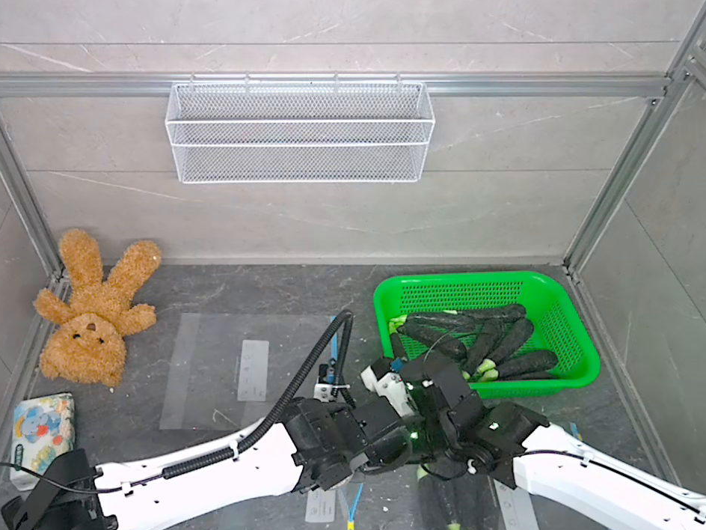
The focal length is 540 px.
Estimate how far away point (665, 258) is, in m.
1.000
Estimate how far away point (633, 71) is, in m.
0.930
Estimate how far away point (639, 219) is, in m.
1.072
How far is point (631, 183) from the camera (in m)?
1.079
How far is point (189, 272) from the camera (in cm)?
121.9
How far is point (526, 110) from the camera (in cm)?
99.5
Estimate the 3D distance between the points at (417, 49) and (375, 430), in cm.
65.4
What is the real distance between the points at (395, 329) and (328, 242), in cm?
27.4
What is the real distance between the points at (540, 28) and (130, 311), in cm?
87.0
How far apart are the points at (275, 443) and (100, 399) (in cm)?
60.4
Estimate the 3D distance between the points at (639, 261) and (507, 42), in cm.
50.9
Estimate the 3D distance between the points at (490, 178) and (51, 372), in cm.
92.7
